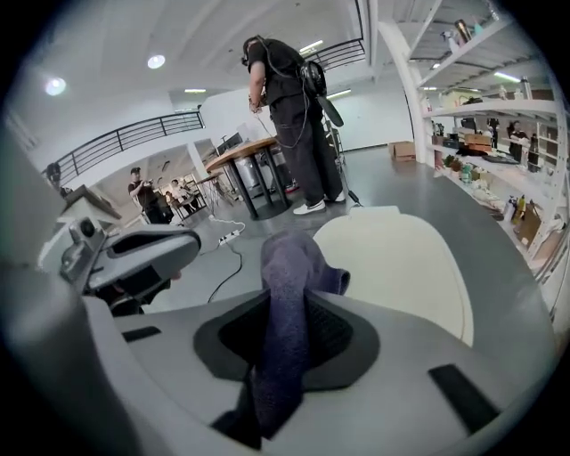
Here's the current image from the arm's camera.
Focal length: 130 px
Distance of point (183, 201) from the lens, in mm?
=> 4037 mm
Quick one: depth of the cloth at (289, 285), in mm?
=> 96 mm
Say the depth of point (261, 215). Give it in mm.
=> 1639 mm
